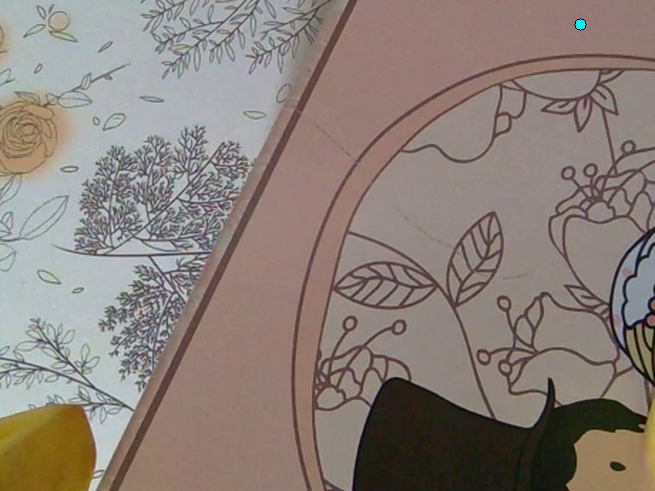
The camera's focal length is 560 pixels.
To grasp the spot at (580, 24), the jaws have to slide right.
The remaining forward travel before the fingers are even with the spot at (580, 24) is 4.0 cm.
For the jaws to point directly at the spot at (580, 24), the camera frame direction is up.
